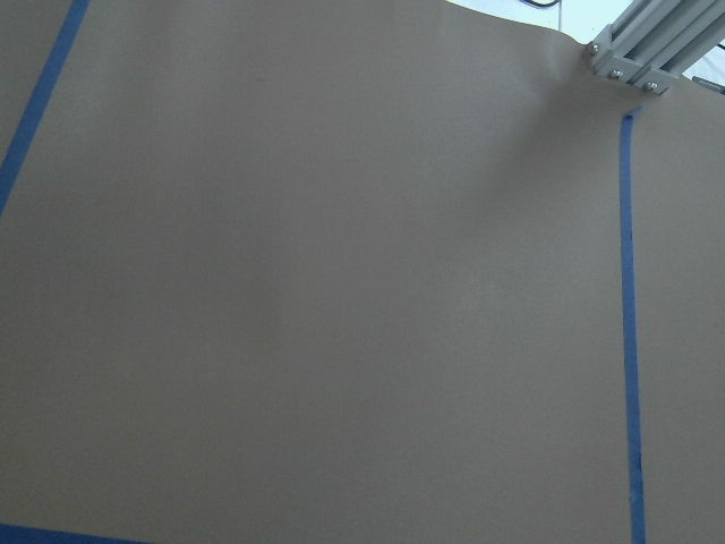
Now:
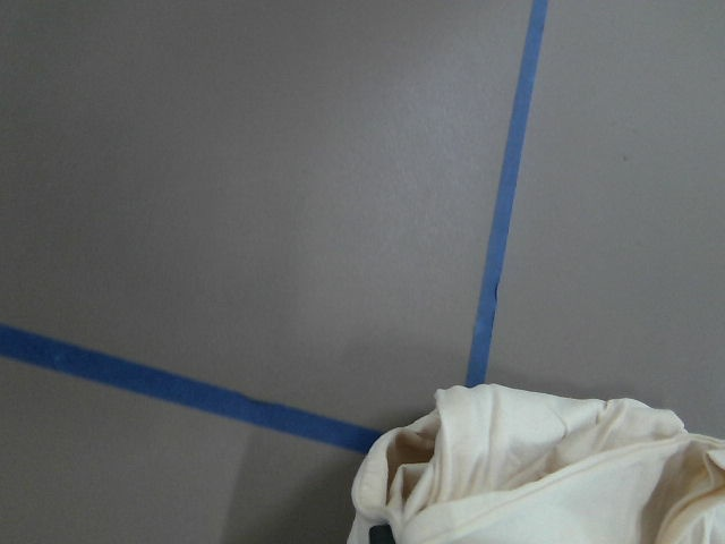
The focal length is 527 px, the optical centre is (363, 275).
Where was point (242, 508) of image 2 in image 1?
out of view
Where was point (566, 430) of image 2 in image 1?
out of view
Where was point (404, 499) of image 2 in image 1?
out of view
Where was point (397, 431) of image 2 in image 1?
out of view
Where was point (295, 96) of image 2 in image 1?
[468, 321]
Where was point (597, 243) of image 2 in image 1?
[705, 382]
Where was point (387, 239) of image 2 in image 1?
[552, 417]
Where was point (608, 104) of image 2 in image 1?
[691, 261]
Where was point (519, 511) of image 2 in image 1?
out of view
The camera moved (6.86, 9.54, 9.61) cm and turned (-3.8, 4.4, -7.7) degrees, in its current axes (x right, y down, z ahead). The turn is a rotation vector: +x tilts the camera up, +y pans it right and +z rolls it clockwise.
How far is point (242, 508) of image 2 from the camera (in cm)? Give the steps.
Same point in image 1: out of view, so can't triangulate
Estimated depth: about 19.9 cm
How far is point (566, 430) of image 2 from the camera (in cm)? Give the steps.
Same point in image 1: out of view, so can't triangulate
Estimated depth: about 23.3 cm
